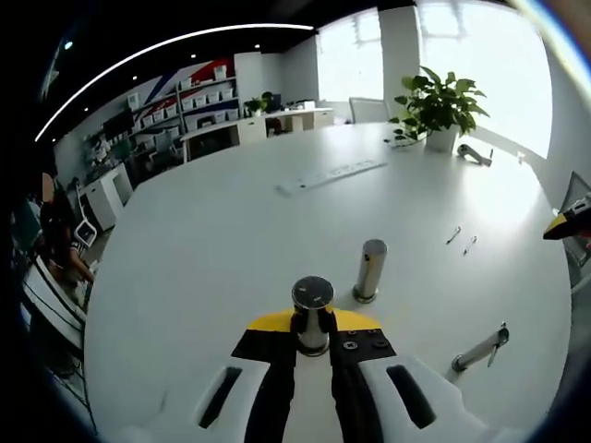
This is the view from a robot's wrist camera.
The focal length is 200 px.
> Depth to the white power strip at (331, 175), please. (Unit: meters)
The estimated depth of the white power strip at (331, 175) from the camera is 0.424 meters.
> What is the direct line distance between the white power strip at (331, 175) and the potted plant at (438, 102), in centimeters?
A string stretched from the white power strip at (331, 175) to the potted plant at (438, 102) would measure 58.1 centimeters.
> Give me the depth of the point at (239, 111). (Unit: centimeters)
The point at (239, 111) is at a depth of 423.1 centimeters.
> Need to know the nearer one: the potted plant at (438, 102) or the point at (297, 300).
Looking at the potted plant at (438, 102) and the point at (297, 300), the camera sits closer to the point at (297, 300).
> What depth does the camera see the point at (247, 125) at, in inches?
The distance from the camera to the point at (247, 125) is 94.3 inches.
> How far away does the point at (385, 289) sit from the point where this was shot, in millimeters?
The estimated depth of the point at (385, 289) from the camera is 187 millimeters.
